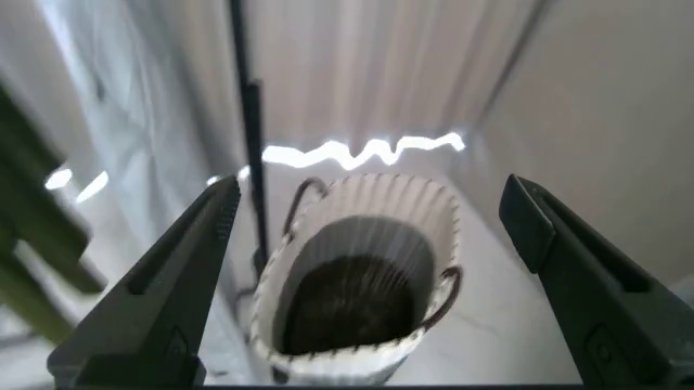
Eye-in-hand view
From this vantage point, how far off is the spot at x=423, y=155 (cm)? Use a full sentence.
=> The distance from the camera to the spot at x=423, y=155 is 171.6 centimeters.
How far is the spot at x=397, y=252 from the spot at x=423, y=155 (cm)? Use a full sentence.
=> From the spot at x=397, y=252 to the spot at x=423, y=155 it is 79.3 centimeters.
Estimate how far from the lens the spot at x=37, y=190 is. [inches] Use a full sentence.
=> The range from the camera to the spot at x=37, y=190 is 21.8 inches.
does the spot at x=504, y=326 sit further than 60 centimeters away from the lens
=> Yes.
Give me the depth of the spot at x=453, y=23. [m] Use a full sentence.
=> Seen from the camera, the spot at x=453, y=23 lies at a depth of 1.217 meters.
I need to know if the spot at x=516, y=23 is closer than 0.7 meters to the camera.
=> No.
